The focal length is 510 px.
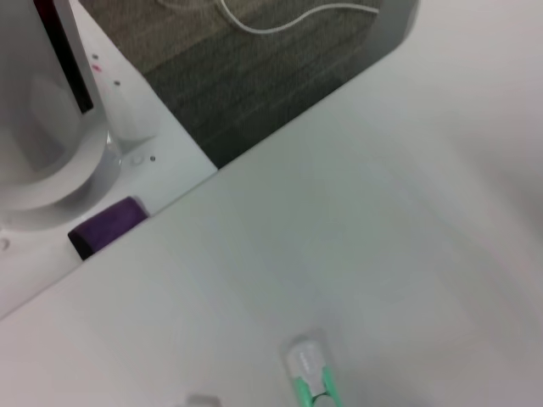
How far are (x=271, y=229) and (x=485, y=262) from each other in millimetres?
106

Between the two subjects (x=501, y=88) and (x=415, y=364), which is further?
(x=501, y=88)

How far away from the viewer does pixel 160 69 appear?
1098 millimetres

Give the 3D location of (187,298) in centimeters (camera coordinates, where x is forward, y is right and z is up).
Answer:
(22.6, -4.0, -4.1)

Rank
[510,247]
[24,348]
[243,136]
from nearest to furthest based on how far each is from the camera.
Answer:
[24,348] → [510,247] → [243,136]

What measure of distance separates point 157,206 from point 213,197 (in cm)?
53.2

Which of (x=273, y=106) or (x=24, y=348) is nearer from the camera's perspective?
(x=24, y=348)

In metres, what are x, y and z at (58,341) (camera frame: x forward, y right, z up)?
(0.214, -0.090, -0.056)

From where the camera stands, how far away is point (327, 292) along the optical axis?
0.773ft

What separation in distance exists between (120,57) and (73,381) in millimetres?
700

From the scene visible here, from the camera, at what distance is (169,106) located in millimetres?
1073

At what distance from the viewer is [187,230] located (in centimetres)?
23.6

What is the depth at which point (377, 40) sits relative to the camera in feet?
3.18

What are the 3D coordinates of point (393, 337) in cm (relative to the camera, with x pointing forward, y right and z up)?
(23.4, 5.3, -6.0)

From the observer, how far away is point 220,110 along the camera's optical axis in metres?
1.08

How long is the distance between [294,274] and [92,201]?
1.833 feet

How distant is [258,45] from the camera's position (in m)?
1.15

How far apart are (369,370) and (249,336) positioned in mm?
55

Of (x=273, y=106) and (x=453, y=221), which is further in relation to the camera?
(x=273, y=106)

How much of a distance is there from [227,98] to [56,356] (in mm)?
929

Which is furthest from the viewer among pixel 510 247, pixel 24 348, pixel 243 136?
pixel 243 136

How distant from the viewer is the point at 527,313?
0.810 ft

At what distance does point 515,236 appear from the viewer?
0.26 m
